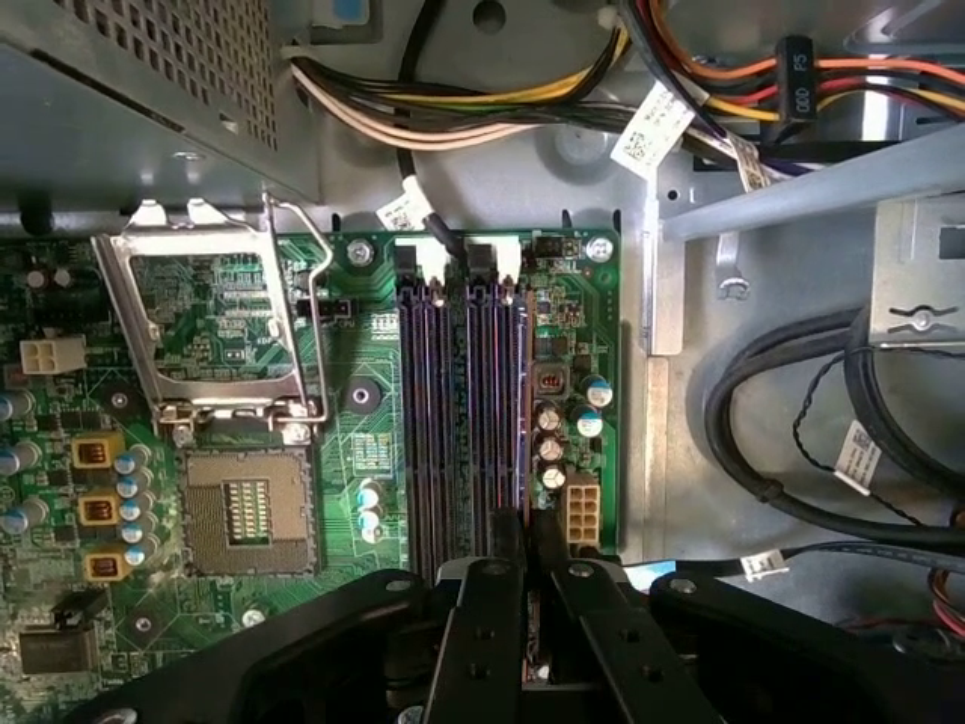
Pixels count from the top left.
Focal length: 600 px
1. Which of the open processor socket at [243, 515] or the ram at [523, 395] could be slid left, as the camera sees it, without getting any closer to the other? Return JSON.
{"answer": "the open processor socket"}
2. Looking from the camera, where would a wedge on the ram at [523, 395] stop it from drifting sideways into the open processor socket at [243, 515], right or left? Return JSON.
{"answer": "left"}
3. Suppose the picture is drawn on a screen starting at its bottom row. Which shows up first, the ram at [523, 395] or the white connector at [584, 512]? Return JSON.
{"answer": "the white connector"}
